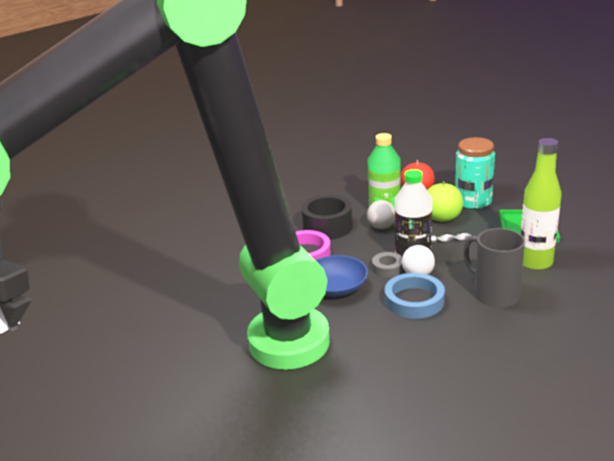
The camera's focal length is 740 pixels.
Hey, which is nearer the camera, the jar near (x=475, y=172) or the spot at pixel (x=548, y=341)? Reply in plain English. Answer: The spot at pixel (x=548, y=341) is nearer the lens.
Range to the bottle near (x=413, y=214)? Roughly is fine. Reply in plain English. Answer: Close to 4ft.
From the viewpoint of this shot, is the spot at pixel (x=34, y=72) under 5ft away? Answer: yep
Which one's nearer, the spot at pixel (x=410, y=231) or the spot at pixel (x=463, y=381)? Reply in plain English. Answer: Closer: the spot at pixel (x=463, y=381)
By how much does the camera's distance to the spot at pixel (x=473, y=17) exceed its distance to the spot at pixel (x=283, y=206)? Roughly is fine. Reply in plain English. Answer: Just about 6ft.
